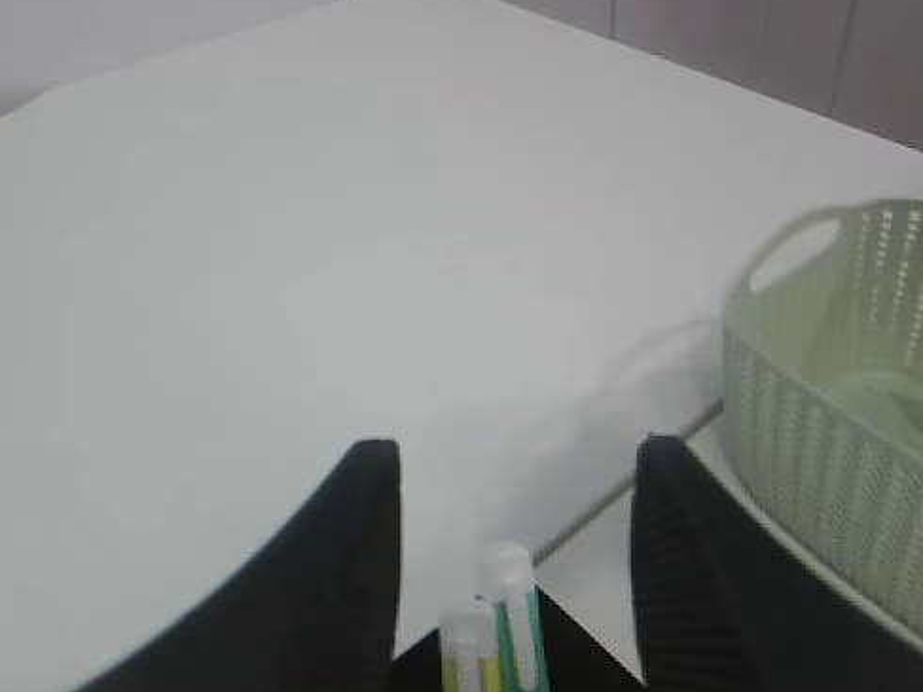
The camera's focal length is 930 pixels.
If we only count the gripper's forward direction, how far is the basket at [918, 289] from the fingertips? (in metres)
The axial distance from the jaws to the basket at [918, 289] is 0.311 m.
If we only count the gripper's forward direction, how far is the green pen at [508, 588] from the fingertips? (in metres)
The axial distance from the jaws to the green pen at [508, 588] is 0.099 m.
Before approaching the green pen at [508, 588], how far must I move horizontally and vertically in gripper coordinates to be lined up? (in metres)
The sideways and vertical offset from the gripper's axis to the green pen at [508, 588] is 0.001 m to the left and 0.098 m down.
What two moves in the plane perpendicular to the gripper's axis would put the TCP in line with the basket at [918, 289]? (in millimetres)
To line the gripper up with the basket at [918, 289] in its own frame, it should move 194 mm to the right and 100 mm down.
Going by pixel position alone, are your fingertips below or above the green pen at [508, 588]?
The fingertips appear above the green pen at [508, 588] in the picture.
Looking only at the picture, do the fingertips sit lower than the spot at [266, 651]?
No.
